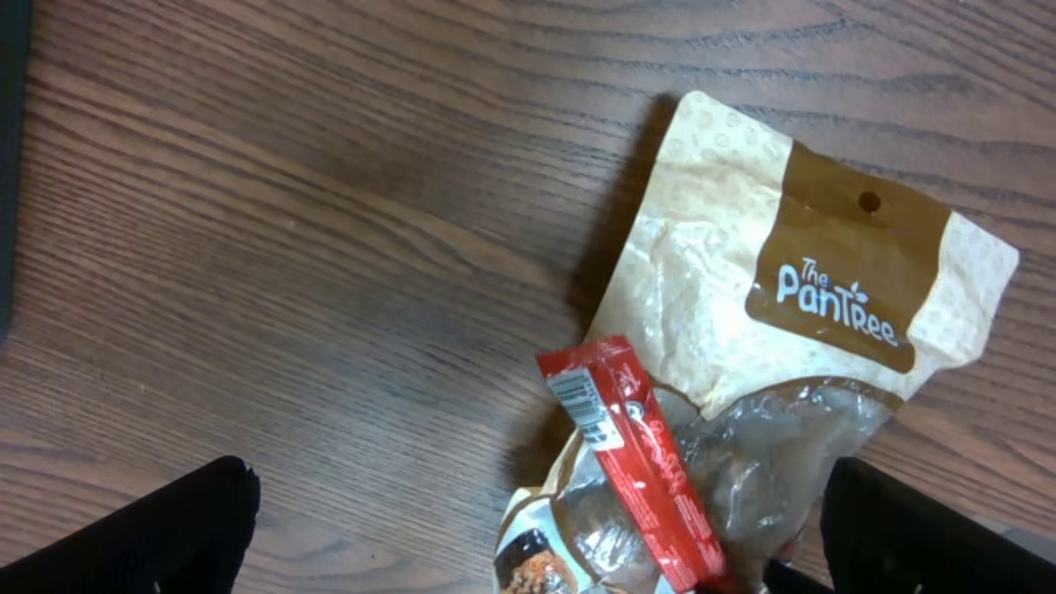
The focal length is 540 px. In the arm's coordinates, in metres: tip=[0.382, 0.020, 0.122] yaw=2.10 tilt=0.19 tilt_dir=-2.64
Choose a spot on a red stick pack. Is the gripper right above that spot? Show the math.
Red stick pack: at (596, 377)
Where the gripper would land: (526, 300)
Error right in the picture ≈ 0.023 m
Error up in the picture ≈ -0.014 m
Picture right, in the arm's axes = (cos(yaw), sin(yaw)) = (cos(2.10), sin(2.10)) = (-0.505, 0.863)
Picture up, in the arm's axes = (-sin(yaw), cos(yaw)) = (-0.863, -0.505)
Move = error right × picture right + error up × picture up = 0.023 × (-0.505, 0.863) + (-0.014) × (-0.863, -0.505) = (0.000, 0.027) m
Goal = tip + move = (0.382, 0.020) + (0.000, 0.027) = (0.382, 0.047) m
Distance to move = √(0.000² + 0.027²) = 0.027 m
Lined up (within 0.02 m)? 0.027 ≥ 0.02, so no
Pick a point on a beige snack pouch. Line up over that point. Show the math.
Beige snack pouch: at (809, 282)
Where the gripper would land: (526, 300)
Error right in the picture ≈ 0.101 m
Error up in the picture ≈ 0.015 m
Picture right, in the arm's axes = (cos(yaw), sin(yaw)) = (cos(2.10), sin(2.10)) = (-0.505, 0.863)
Picture up, in the arm's axes = (-sin(yaw), cos(yaw)) = (-0.863, -0.505)
Move = error right × picture right + error up × picture up = 0.101 × (-0.505, 0.863) + 0.015 × (-0.863, -0.505) = (-0.064, 0.080) m
Goal = tip + move = (0.382, 0.020) + (-0.064, 0.080) = (0.318, 0.100) m
Distance to move = √((-0.064)² + 0.080²) = 0.102 m
Lined up to begin with (within 0.02 m)? 0.102 ≥ 0.02, so no
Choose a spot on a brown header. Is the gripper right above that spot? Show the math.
Brown header: at (848, 256)
Where the gripper would land: (526, 300)
Error right in the picture ≈ 0.117 m
Error up in the picture ≈ 0.024 m
Picture right, in the arm's axes = (cos(yaw), sin(yaw)) = (cos(2.10), sin(2.10)) = (-0.505, 0.863)
Picture up, in the arm's axes = (-sin(yaw), cos(yaw)) = (-0.863, -0.505)
Move = error right × picture right + error up × picture up = 0.117 × (-0.505, 0.863) + 0.024 × (-0.863, -0.505) = (-0.080, 0.089) m
Goal = tip + move = (0.382, 0.020) + (-0.080, 0.089) = (0.302, 0.109) m
Distance to move = √((-0.080)² + 0.089²) = 0.120 m
Lined up (within 0.02 m)? 0.120 ≥ 0.02, so no
